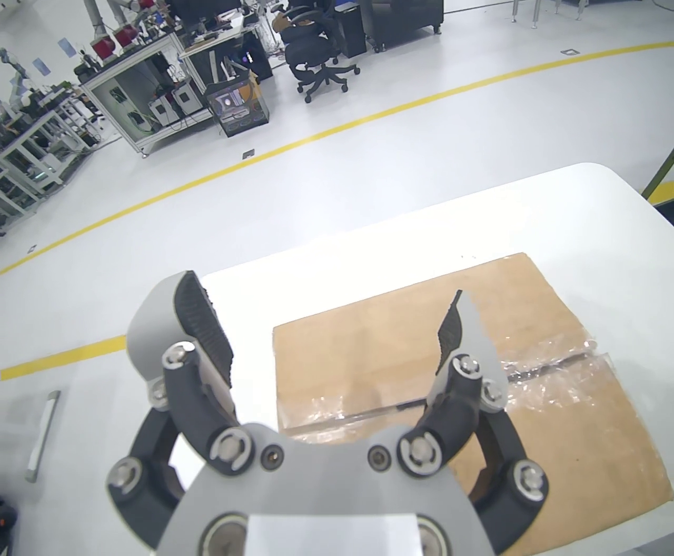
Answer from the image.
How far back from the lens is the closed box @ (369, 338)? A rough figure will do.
0.27 metres
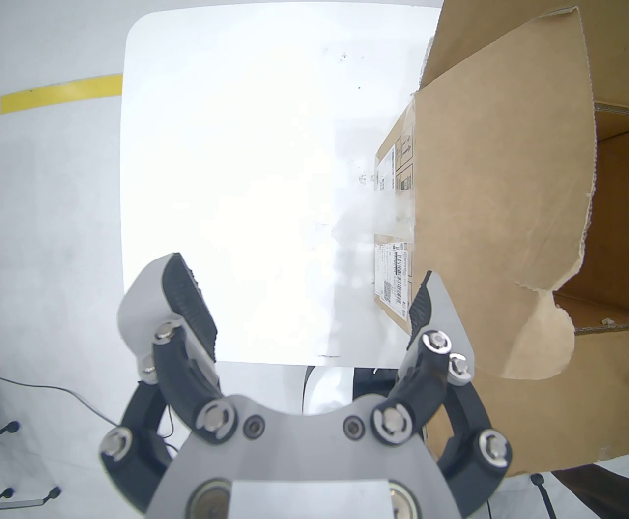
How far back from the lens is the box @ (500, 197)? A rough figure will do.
0.14 metres
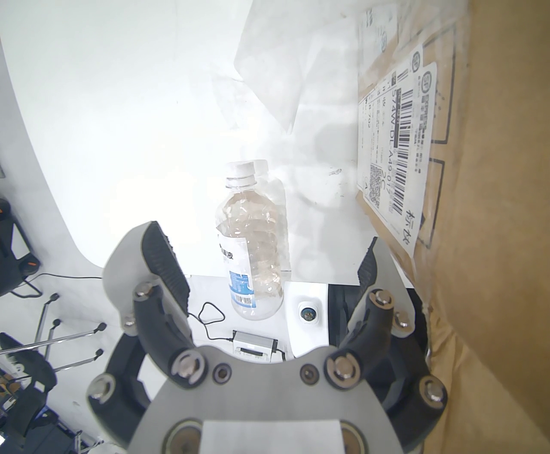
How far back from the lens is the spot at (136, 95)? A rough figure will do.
0.22 metres
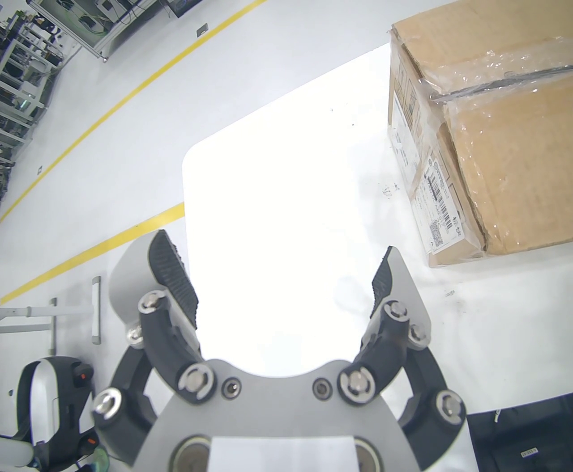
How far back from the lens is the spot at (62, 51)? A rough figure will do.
3.25 metres
